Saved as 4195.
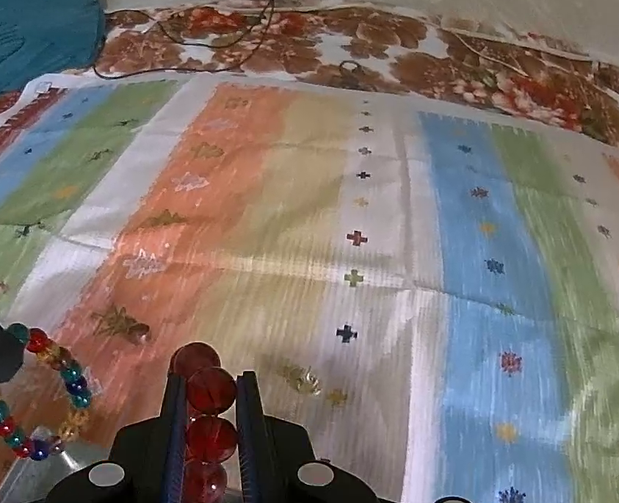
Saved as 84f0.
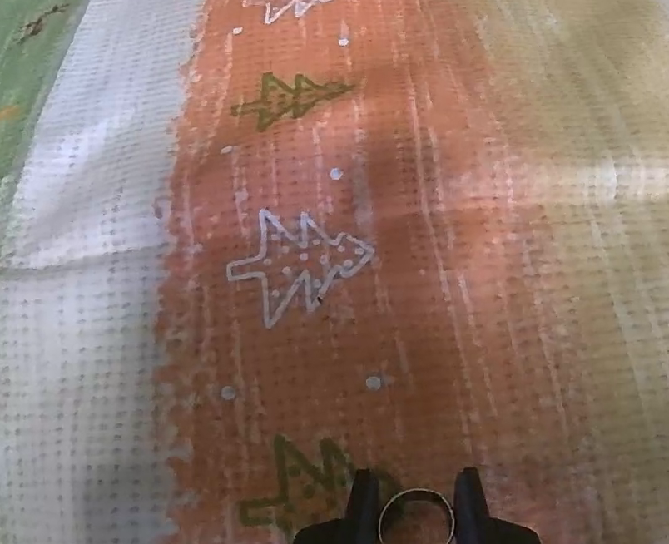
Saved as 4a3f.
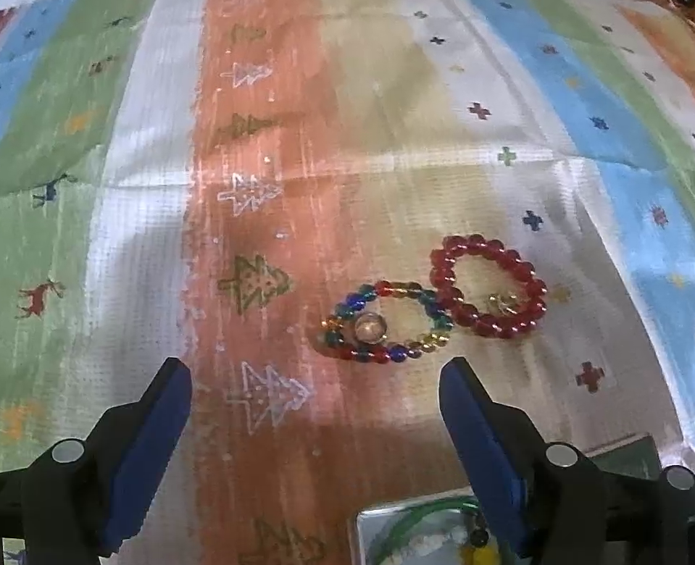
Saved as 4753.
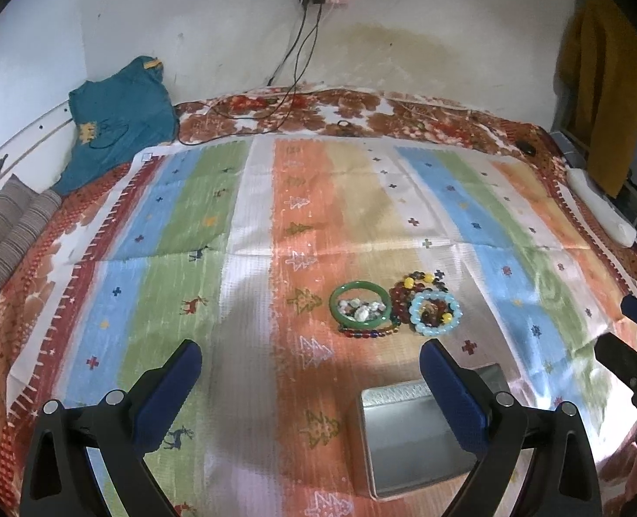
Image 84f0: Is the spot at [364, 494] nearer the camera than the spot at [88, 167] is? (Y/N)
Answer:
Y.
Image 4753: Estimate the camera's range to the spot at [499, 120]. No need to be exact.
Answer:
Roughly 854 mm.
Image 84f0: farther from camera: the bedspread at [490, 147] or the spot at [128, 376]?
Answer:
I think the bedspread at [490, 147].
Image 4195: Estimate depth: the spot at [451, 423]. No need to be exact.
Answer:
About 301 mm from the camera.
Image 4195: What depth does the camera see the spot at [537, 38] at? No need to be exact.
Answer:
Looks like 835 mm.
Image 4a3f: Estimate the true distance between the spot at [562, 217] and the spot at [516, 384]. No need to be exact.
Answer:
About 134 mm.
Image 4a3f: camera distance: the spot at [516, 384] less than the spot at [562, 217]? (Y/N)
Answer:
Y.
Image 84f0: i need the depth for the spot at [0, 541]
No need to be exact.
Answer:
About 113 mm.
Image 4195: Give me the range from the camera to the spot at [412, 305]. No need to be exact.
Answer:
It's about 374 mm away.
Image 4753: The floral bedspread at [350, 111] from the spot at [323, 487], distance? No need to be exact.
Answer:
It comes to 916 mm.
